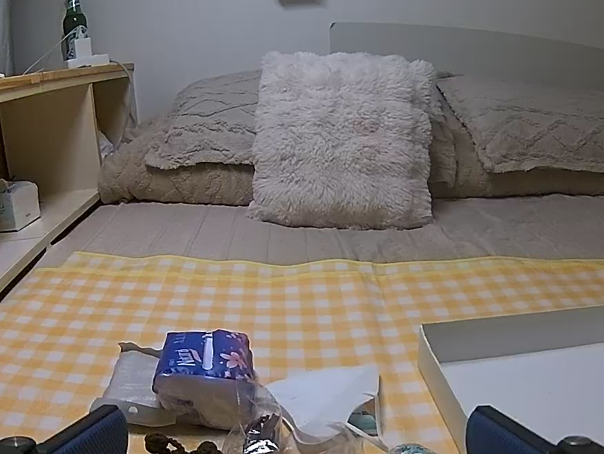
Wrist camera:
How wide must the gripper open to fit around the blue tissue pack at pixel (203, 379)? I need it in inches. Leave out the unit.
3.4
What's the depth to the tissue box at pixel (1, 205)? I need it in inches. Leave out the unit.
32.6
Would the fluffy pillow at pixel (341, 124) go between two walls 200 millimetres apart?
No.
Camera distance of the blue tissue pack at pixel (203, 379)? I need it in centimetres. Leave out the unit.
41.9
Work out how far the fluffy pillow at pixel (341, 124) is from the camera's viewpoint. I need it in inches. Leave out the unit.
37.0
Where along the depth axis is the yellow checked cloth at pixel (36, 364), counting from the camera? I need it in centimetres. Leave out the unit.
51.0
